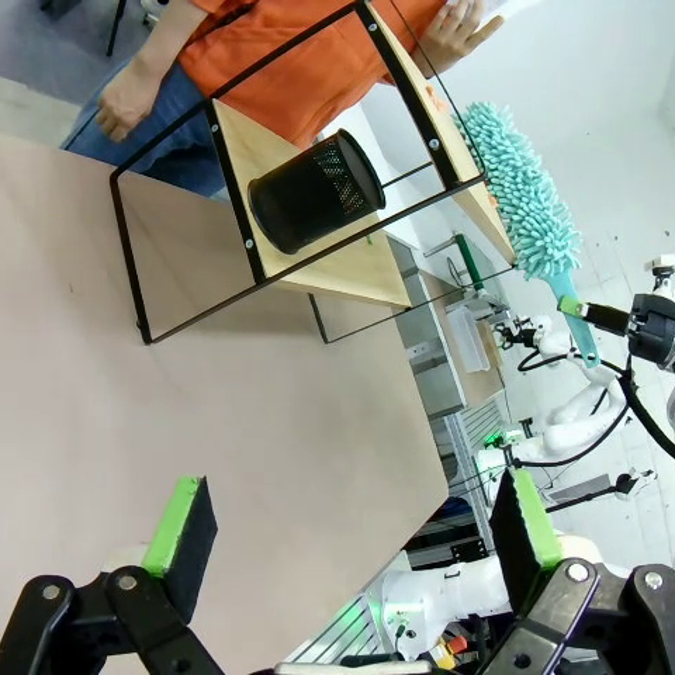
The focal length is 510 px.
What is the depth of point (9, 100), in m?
1.14
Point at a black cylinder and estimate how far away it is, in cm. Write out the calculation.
Position in the image: (325, 189)
Edges: (259, 227), (370, 163)
Apparent size = √((370 - 259)² + (227 - 163)²) = 128 px
Real size ≈ 10.9 cm
Distance = focal length · real size / apparent size = 510 · 10.9 / 128 = 43.4 cm
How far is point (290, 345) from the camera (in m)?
0.87
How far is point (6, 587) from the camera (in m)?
0.31
